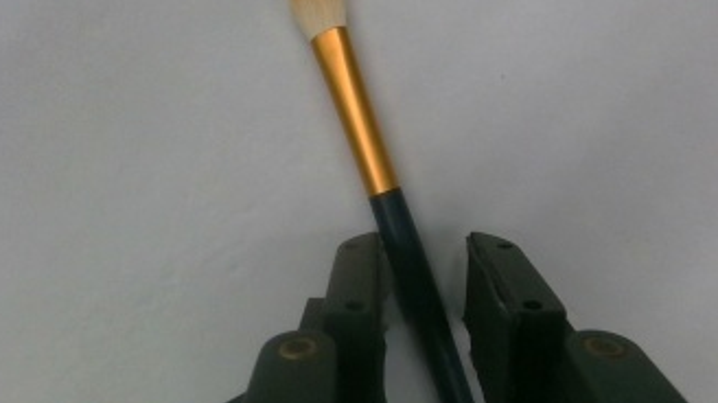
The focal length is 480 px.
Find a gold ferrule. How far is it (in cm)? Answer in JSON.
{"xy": [331, 42], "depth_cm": 10.3}
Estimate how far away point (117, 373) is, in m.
0.110
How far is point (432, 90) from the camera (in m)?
0.108
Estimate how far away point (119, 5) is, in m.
0.103
